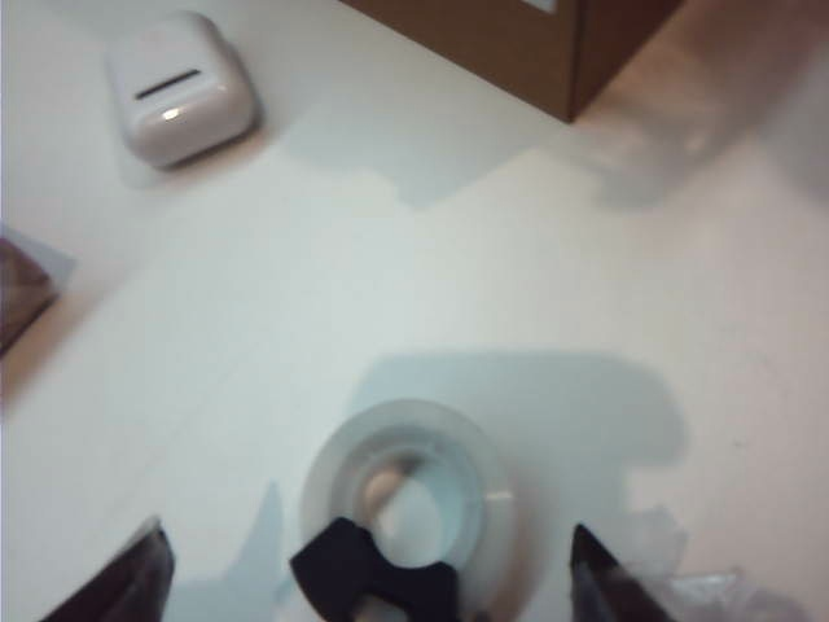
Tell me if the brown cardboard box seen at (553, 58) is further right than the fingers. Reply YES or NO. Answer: YES
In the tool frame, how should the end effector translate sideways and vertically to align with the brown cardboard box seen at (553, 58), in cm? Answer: 4.6 cm to the right, 6.0 cm up
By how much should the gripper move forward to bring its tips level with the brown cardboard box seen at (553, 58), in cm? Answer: 12.6 cm
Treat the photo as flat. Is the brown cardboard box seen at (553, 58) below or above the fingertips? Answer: above
